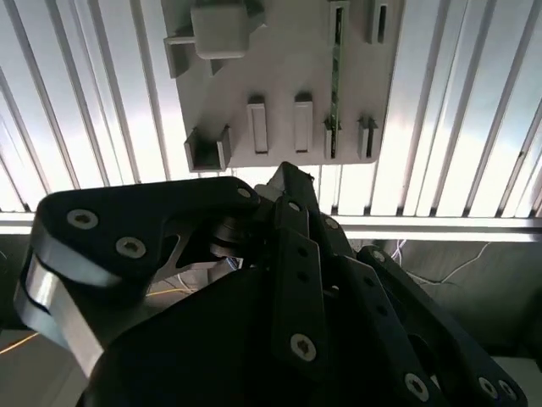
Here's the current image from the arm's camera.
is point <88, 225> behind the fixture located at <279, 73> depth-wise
No.
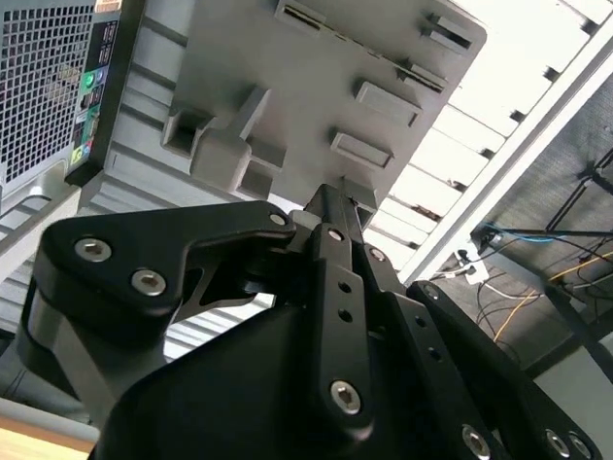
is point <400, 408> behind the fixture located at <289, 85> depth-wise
No.
